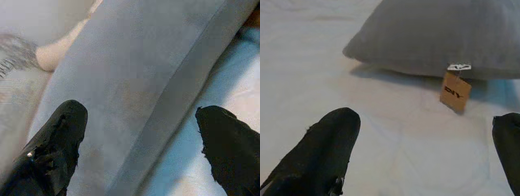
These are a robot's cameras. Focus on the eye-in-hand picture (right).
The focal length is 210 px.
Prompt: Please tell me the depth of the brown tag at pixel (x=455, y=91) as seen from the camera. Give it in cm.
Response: About 28.4 cm.

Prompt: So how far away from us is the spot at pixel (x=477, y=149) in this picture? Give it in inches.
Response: I'd say 10.0 in.

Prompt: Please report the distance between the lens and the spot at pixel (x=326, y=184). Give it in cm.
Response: It's roughly 6.9 cm from the lens.

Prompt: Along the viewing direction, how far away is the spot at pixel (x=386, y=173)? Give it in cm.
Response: Roughly 24.6 cm from the viewpoint.

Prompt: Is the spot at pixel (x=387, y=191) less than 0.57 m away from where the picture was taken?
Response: yes

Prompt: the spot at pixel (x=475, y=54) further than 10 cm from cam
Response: yes

